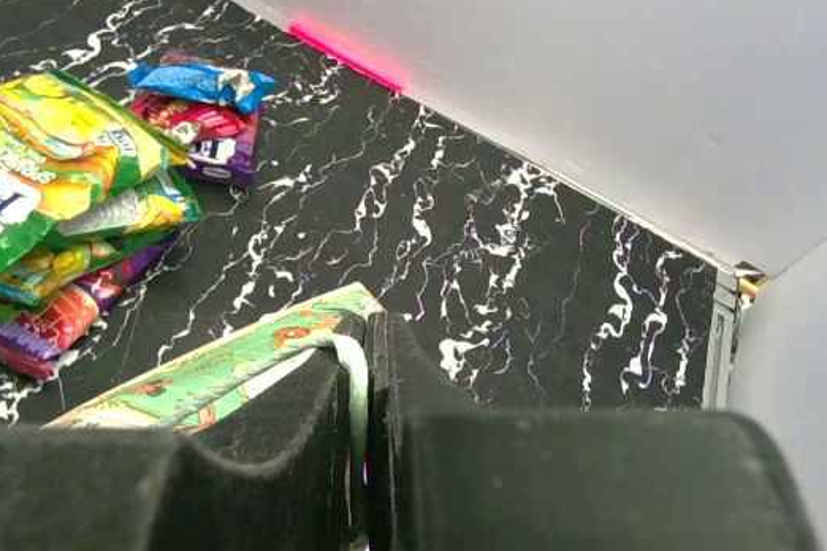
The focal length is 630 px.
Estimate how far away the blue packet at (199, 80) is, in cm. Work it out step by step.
Actual size ≈ 11.3 cm
Opposite edges: (136, 67), (265, 95)
Size in the image = √((265 - 136)² + (95 - 67)²) = 132 px
Distance from the camera = focal length · actual size / size in the image = 630 · 11.3 / 132 = 53.9 cm
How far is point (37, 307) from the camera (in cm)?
42.7
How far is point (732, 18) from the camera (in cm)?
57.6
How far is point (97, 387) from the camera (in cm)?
43.5
